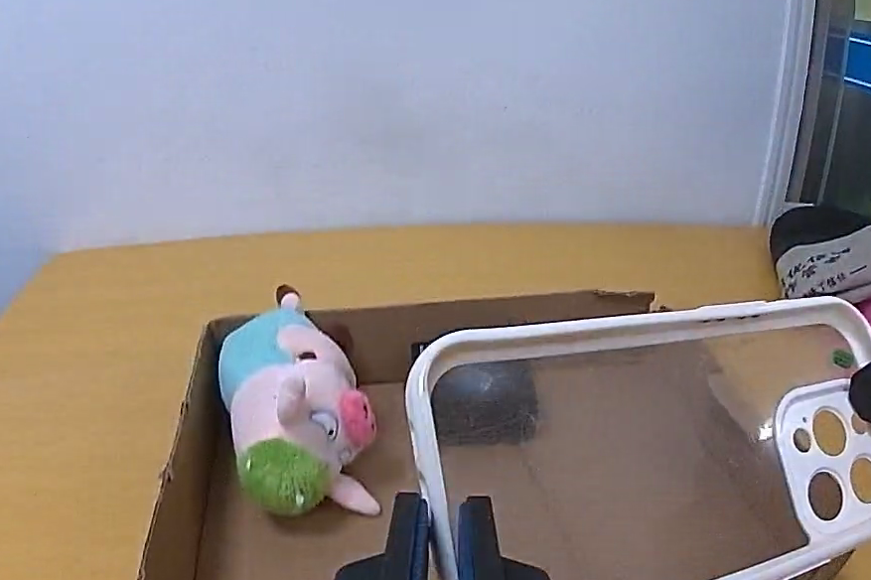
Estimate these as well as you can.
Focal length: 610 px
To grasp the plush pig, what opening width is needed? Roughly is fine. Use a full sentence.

Side to side, the width of the plush pig is about 10 cm.

